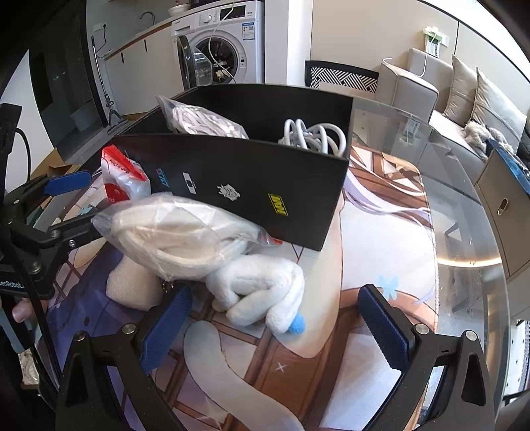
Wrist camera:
7cm of clearance, enough for the white plush toy located at (269,283)?

yes

